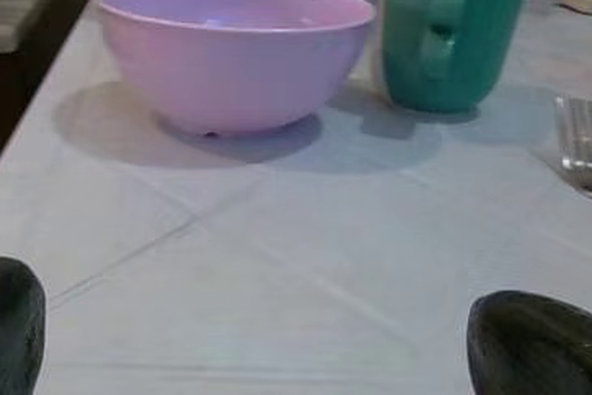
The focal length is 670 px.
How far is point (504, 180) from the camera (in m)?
0.313
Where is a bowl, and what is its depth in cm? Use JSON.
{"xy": [230, 56], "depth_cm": 28.6}
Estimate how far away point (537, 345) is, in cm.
8.2
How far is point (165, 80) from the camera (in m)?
0.308
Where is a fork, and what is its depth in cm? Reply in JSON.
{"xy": [586, 162], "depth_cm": 31.6}
